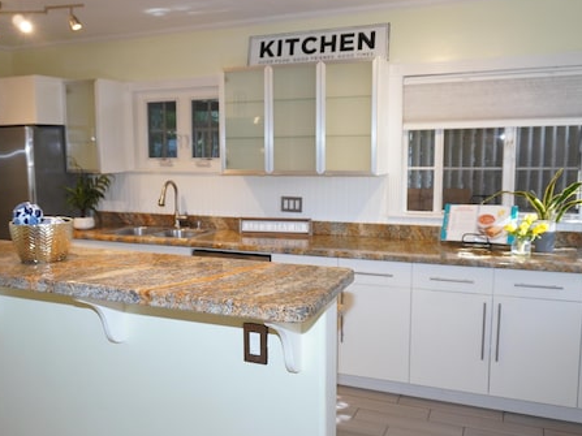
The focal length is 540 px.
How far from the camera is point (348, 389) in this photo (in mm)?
3555

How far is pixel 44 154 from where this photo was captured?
4.23m

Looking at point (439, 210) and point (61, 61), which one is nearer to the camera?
point (439, 210)

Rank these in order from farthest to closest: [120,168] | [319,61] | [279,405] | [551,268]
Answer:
1. [120,168]
2. [319,61]
3. [551,268]
4. [279,405]

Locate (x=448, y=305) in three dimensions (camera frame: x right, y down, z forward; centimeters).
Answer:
(92, 51, 325)

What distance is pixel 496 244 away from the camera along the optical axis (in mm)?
3451

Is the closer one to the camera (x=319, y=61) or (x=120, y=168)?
(x=319, y=61)

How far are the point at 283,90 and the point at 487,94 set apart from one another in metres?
1.34

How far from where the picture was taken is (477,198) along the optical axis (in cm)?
372

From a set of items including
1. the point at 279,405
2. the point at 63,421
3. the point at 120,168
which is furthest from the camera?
the point at 120,168

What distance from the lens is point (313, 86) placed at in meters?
3.72

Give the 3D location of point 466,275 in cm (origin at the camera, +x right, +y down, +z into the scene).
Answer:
(101, 33, 319)

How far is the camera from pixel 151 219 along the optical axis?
4.52 metres

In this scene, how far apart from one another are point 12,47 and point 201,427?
437cm

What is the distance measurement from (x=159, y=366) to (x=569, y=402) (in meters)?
2.42

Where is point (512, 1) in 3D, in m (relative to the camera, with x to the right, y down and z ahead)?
(1.37, -1.35, 3.47)

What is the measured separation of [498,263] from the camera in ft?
10.1

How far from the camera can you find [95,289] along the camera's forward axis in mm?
1494

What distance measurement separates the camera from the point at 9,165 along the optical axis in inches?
164

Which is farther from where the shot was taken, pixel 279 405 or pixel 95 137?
pixel 95 137

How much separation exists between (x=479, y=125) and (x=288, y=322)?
2.73m

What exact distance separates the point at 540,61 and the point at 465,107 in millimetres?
498

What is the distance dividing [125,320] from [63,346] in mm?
322
